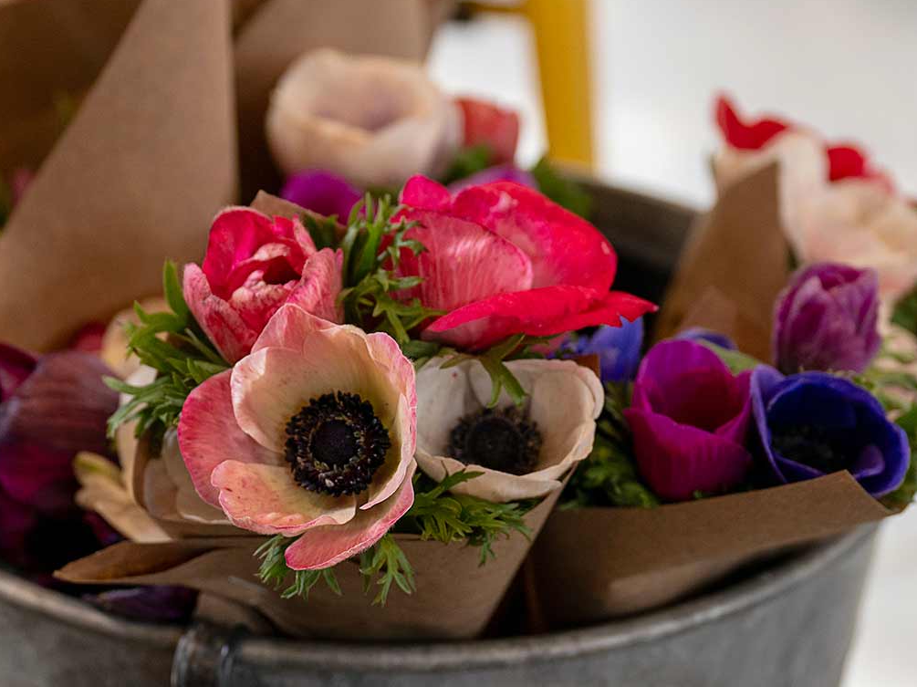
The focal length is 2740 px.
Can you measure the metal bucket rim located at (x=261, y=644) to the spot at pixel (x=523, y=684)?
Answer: about 7.3 centimeters
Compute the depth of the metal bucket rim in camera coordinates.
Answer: about 75.1 centimeters
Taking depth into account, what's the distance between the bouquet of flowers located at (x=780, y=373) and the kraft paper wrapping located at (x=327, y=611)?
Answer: about 15.0 centimeters
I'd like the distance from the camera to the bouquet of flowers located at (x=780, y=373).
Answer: about 78.9 centimeters
